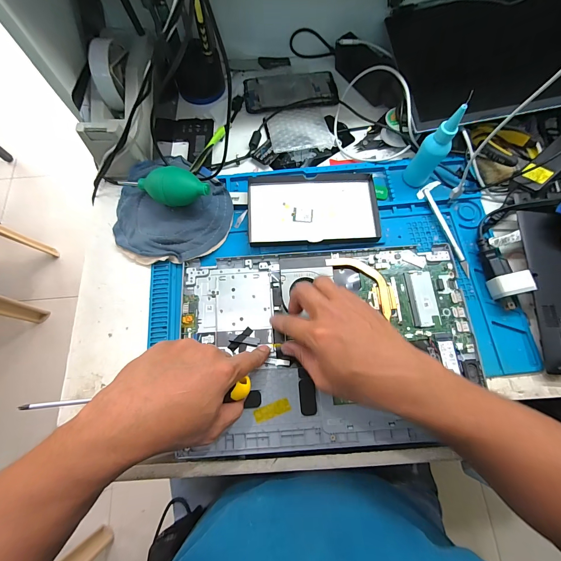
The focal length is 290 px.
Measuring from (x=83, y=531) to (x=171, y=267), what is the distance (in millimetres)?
1105

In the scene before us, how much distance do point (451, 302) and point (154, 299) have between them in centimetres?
38.6

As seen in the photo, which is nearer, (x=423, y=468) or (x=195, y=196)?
(x=195, y=196)

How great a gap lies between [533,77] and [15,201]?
1923 millimetres

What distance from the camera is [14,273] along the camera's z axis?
1271 millimetres

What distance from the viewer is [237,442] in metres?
0.325

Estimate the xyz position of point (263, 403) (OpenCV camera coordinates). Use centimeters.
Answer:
(-2.0, 14.4, 33.6)

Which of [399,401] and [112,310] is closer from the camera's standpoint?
[399,401]

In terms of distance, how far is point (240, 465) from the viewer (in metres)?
0.341

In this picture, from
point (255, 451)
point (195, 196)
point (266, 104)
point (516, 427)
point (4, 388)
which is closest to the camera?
point (516, 427)

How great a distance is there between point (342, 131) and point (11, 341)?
1.418 meters

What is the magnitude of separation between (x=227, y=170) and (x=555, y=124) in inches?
19.28

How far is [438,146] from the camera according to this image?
36.4cm

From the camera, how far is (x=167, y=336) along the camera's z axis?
1.194 feet

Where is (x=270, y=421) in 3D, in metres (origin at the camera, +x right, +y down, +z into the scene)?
(-0.011, 0.162, 0.330)

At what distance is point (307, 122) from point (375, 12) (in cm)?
20.4

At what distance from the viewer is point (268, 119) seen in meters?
0.471

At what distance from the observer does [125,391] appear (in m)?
0.228

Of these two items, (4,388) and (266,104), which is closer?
(266,104)

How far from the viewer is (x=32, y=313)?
43.57 inches

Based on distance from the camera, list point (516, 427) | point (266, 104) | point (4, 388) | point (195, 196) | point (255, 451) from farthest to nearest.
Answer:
point (4, 388) → point (266, 104) → point (195, 196) → point (255, 451) → point (516, 427)

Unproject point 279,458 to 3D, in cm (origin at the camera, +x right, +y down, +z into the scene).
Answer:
(-0.1, 21.4, 34.3)

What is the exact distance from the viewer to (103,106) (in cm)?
40.0
